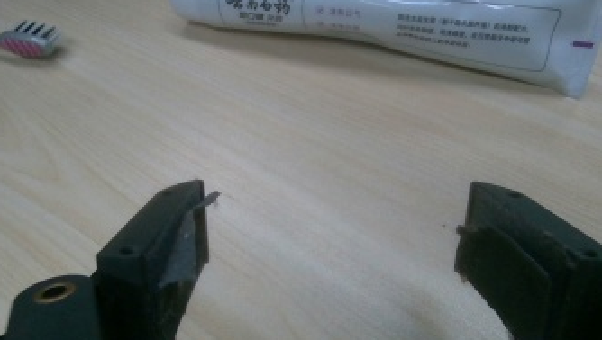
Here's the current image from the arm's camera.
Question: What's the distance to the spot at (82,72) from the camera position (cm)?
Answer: Estimated at 20.3cm.

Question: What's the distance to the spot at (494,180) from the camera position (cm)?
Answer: Estimated at 15.0cm.

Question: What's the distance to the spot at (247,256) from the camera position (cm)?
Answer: Estimated at 14.0cm.

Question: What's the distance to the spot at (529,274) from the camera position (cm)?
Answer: Estimated at 7.2cm.

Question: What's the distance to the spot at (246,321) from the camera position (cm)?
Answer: Estimated at 12.8cm.

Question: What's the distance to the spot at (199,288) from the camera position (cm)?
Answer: Estimated at 13.5cm.

